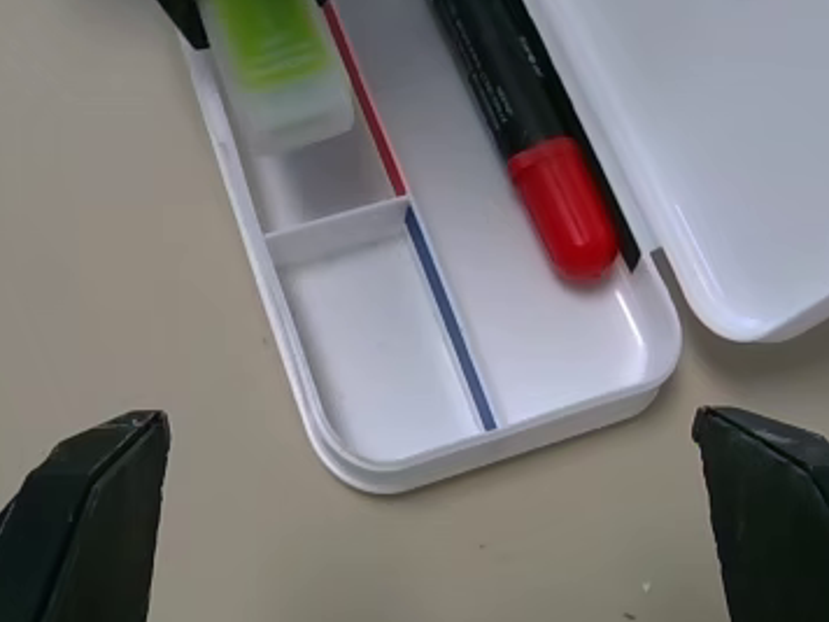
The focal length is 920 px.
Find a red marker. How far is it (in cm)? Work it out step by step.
Pixel: (550, 175)
Edge pixels: (474, 90), (532, 61)
Span in pixels = √((532 - 474)² + (90 - 61)²) = 65 px
Actual span ≈ 1.6 cm
Distance = focal length · actual span / span in pixels = 920 · 1.6 / 65 = 22.6 cm
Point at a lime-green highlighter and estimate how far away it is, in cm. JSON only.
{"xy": [287, 87], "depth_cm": 20.2}
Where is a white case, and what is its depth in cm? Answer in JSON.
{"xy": [813, 124], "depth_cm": 18.4}
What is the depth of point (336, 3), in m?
0.249
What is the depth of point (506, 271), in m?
0.223
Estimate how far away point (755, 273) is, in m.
0.196
